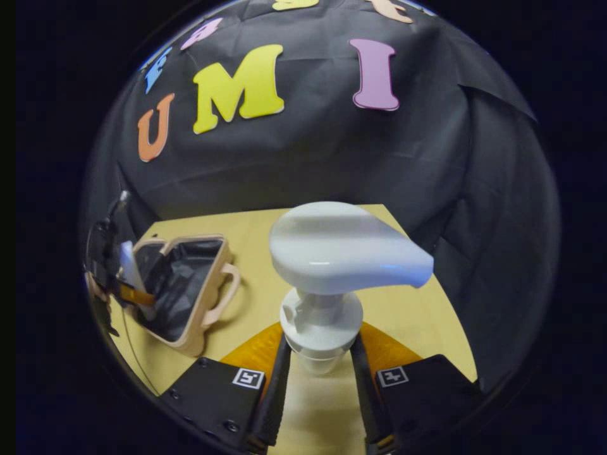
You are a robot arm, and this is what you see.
Is it pixel (359,340) or pixel (327,264) that's closer to the camera?
pixel (327,264)

From where the camera stands, is pixel (365,333) or pixel (454,289) closer?
pixel (365,333)

what depth is pixel (228,158) at
654 mm

What's the depth to pixel (479,163)?
577 mm

How far away from the viewer does pixel (234,227) sit?
671 mm

